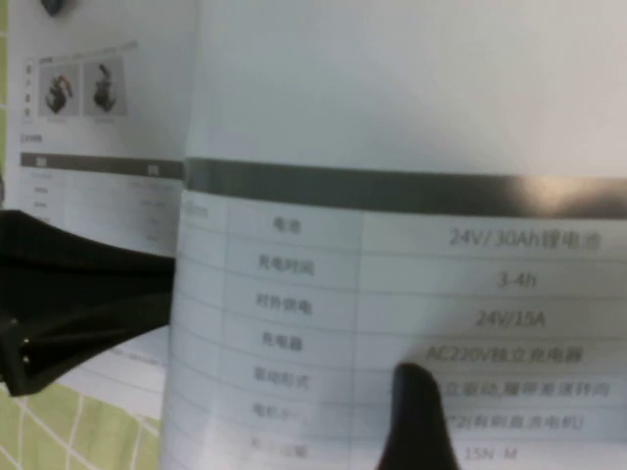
Say whether the point at (109, 43) is located less than 0.1 m from the camera that shot this.
no
Distance of the point at (437, 441) from the lens?
approx. 0.087 m
From where this photo was taken, how far away is the point at (163, 157)?
approx. 0.233 m
Camera distance of the point at (37, 211)?
approx. 0.289 m
So how far is the point at (109, 43) from the point at (137, 137)?
approx. 0.041 m
How far is the point at (67, 172) from the point at (163, 157)?
approx. 0.066 m
The point at (57, 118) — depth?
approx. 0.273 m
From the viewpoint of this shot, is the point at (67, 172) under 0.6 m away?
yes
